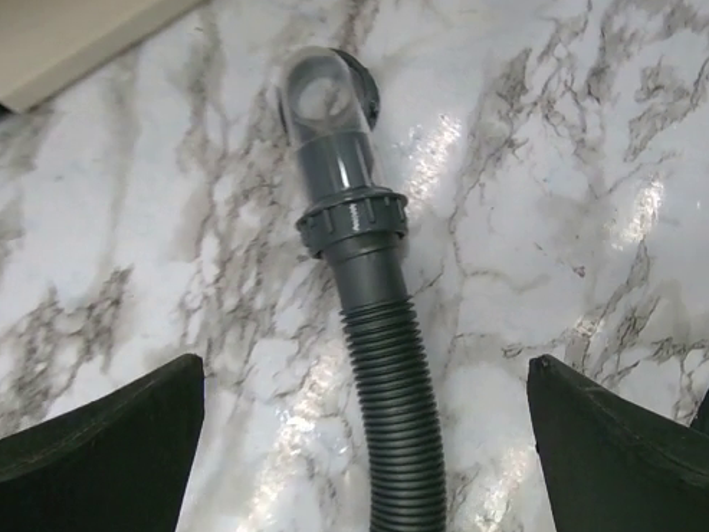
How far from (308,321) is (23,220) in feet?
0.696

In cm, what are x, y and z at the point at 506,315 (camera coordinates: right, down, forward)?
(10.0, 3.3, 36.4)

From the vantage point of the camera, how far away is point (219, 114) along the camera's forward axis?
39.7 centimetres

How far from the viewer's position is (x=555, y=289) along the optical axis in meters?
0.362

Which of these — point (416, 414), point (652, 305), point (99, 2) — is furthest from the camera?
point (99, 2)

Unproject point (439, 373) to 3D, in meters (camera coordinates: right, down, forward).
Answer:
(0.056, 0.070, 0.365)

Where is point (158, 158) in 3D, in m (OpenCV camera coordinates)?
(-0.134, -0.073, 0.399)

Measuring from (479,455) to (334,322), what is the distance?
0.129 m

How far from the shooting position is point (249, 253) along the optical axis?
1.265 feet

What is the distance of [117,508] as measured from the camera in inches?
3.96

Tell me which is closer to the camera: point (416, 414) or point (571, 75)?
point (416, 414)

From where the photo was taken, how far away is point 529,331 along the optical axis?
36.1cm

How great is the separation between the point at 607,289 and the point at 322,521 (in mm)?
241

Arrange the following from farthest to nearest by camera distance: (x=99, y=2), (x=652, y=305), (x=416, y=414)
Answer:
(x=99, y=2) > (x=652, y=305) > (x=416, y=414)

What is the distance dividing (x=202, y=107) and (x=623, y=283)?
1.012ft

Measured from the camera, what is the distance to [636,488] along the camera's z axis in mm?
80

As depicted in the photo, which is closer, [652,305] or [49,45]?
[652,305]

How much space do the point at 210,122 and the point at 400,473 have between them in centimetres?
26.3

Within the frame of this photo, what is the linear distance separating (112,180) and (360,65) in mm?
187

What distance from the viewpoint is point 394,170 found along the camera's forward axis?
38.1cm

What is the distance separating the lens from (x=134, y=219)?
1.301 feet

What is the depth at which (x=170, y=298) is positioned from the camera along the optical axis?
38.8 cm
